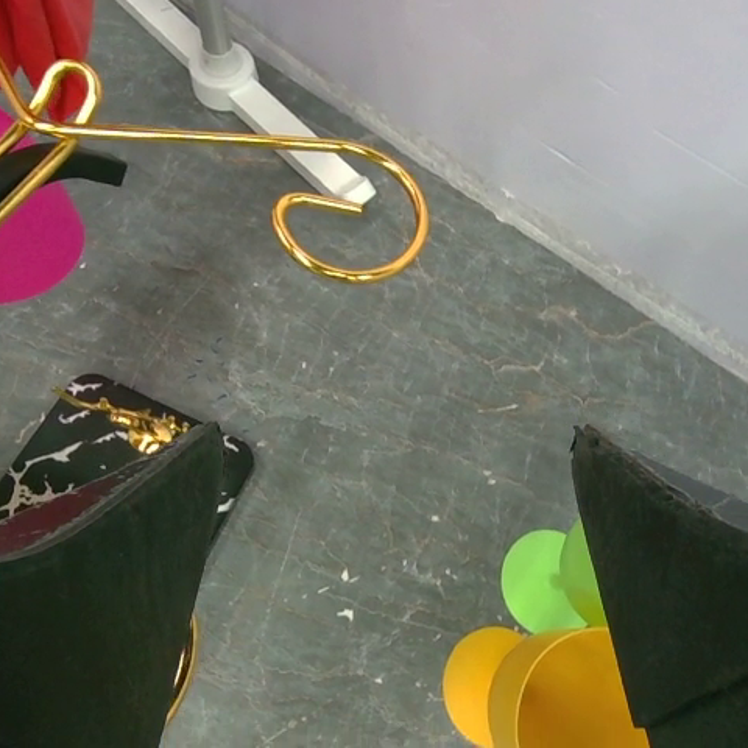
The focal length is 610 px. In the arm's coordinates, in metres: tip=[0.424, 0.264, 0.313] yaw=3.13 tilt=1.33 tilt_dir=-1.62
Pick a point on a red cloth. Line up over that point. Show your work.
Red cloth: at (35, 35)
Going straight down, the gripper lands at: (325, 581)
Error right in the image: about -0.165 m
Error up in the image: about 0.225 m
Image right, in the arm's axes = (cos(yaw), sin(yaw)) = (cos(3.13), sin(3.13)) = (-1.000, 0.012)
Image up, in the arm's axes = (-sin(yaw), cos(yaw)) = (-0.012, -1.000)
Move = error right * image right + error up * image up = -0.165 * (-1.000, 0.012) + 0.225 * (-0.012, -1.000) = (0.162, -0.227) m
Target = tip + move = (0.424, 0.264) + (0.162, -0.227) = (0.586, 0.037) m
Distance to move = sqrt(0.162^2 + (-0.227)^2) = 0.279 m
Already lined up (within 0.02 m)? 0.279 >= 0.02, so no
